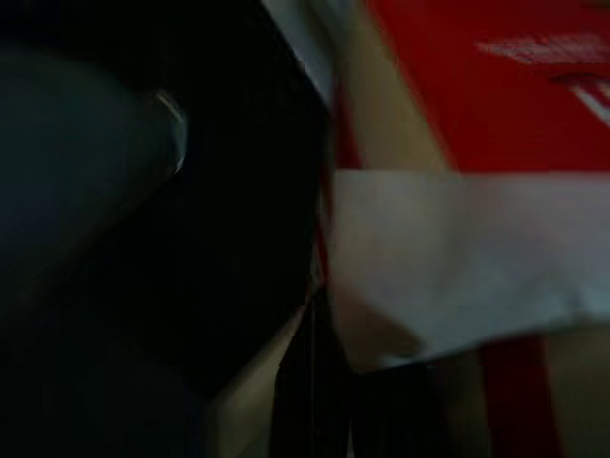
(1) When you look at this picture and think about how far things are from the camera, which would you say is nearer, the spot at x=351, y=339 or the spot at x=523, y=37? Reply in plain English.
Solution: The spot at x=351, y=339.
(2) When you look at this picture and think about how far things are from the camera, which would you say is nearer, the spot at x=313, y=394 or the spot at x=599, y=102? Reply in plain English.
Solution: The spot at x=313, y=394.
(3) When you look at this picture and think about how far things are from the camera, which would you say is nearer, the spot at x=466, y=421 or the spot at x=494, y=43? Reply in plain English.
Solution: The spot at x=466, y=421.
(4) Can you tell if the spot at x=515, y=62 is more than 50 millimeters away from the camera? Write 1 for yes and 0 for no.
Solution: 1
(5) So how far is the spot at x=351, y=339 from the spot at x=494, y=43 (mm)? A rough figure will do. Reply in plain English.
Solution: Looks like 95 millimeters.
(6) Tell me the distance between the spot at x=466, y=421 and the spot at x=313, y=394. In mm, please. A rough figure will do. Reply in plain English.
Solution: Approximately 28 millimeters.
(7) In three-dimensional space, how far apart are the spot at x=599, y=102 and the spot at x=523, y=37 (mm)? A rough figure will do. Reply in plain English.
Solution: Roughly 34 millimeters in a straight line.
